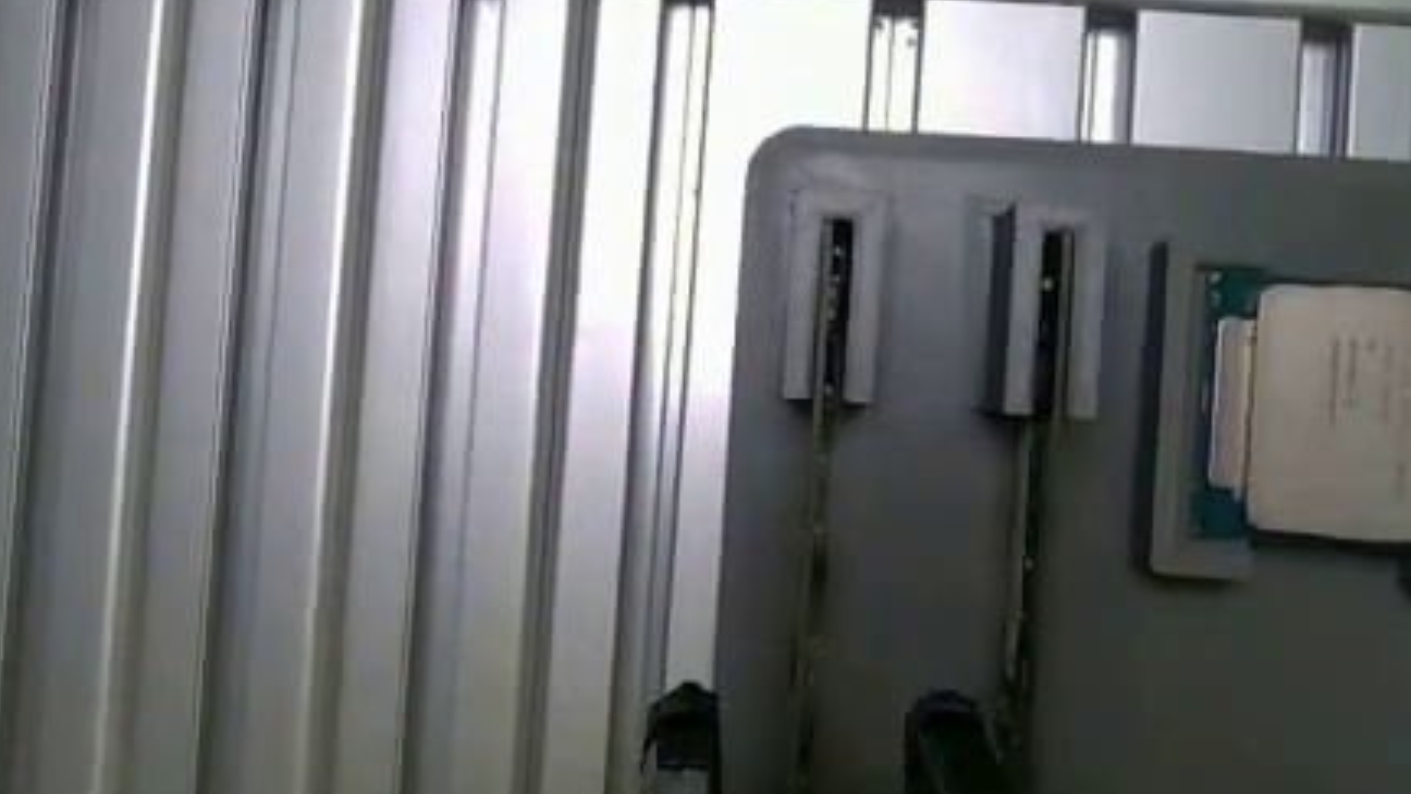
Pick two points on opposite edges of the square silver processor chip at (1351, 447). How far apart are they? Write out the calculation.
Physical span ≈ 4.2 cm
Edge pixels: (1348, 537), (1358, 289)
Span in pixels = √((1358 - 1348)² + (537 - 289)²) = 248 px
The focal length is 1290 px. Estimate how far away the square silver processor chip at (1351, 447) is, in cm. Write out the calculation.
Distance from the camera = focal length × physical span / span in pixels = 1290 × 4.2 / 248 = 21.8 cm
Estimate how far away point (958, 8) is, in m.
0.240
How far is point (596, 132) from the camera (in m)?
0.244
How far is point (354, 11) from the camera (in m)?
0.247
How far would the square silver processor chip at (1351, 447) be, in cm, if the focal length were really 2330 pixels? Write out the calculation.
Distance from the camera = focal length × physical span / span in pixels = 2330 × 4.2 / 248 = 39.5 cm
